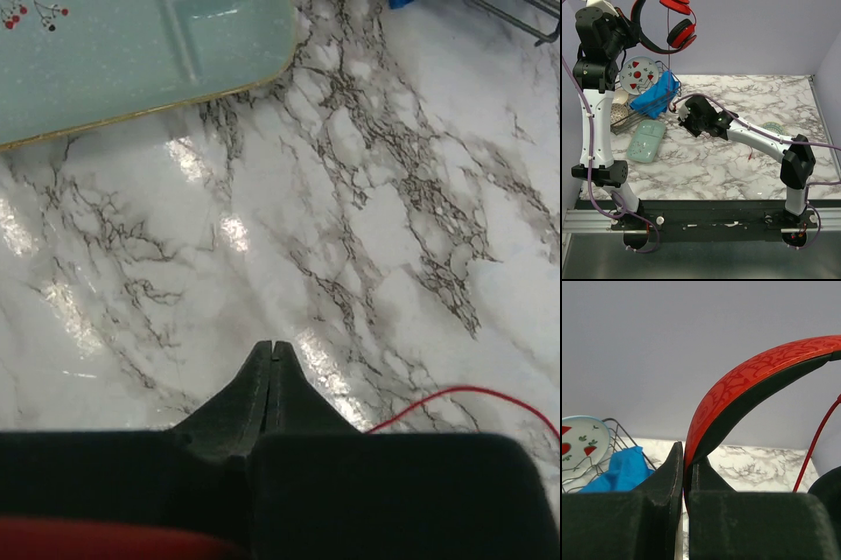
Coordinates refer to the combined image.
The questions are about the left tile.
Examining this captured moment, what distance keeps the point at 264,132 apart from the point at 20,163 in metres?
0.154

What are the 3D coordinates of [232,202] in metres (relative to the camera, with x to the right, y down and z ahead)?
(-0.031, -0.051, 0.301)

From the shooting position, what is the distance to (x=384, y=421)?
1.029 ft

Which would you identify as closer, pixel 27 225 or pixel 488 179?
pixel 27 225

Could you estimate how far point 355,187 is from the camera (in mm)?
311

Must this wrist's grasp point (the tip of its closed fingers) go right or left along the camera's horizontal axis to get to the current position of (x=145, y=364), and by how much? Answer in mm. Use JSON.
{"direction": "left", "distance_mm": 84}

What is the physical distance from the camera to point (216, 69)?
286 mm

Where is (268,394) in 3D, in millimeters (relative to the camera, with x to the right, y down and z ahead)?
(-2, 24, 96)

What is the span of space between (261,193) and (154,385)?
0.143m

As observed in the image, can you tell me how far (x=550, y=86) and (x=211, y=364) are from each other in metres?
0.314

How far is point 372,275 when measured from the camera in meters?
0.313

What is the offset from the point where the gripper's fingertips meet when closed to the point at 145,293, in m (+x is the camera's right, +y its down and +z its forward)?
(-0.084, -0.012, 0.146)

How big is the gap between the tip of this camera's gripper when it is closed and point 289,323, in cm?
15.7

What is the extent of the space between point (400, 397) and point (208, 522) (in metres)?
0.280

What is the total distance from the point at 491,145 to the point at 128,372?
0.294 m

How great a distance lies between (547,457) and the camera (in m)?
0.329

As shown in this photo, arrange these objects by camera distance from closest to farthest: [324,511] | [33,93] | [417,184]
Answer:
[324,511], [33,93], [417,184]

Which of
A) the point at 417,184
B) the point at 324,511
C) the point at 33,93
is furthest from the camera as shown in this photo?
the point at 417,184

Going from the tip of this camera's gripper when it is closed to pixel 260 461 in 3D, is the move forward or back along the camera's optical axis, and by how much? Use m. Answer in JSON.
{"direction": "back", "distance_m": 0.107}

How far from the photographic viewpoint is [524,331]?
12.85 inches

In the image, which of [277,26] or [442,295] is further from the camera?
[442,295]

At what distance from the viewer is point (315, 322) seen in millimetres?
308

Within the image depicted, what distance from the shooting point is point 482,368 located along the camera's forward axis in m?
0.323

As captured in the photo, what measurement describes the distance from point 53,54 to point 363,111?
0.199m

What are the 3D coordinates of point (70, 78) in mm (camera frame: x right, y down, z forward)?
(-128, -123, 280)

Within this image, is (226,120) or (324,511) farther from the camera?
(226,120)

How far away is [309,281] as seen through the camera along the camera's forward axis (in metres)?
0.307
